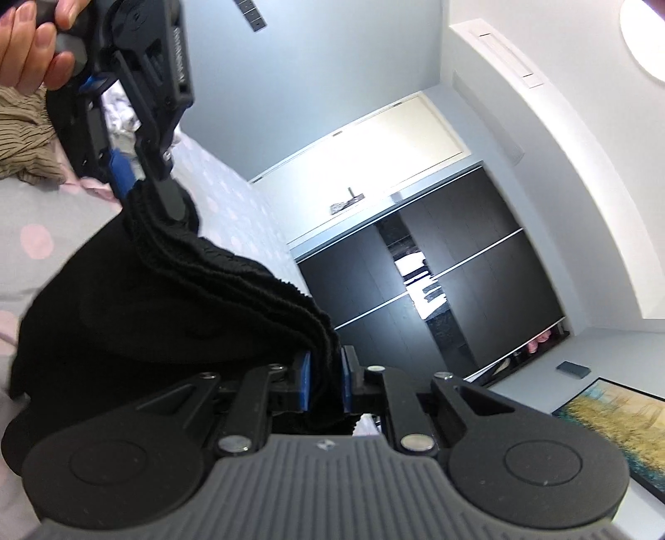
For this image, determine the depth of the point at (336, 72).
2.000 m
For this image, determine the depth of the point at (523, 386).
1.920 m
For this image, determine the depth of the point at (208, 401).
0.072 m
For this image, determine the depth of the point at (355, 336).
2.580 m
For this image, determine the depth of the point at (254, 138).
2.343 m
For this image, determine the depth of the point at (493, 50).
1.559 m
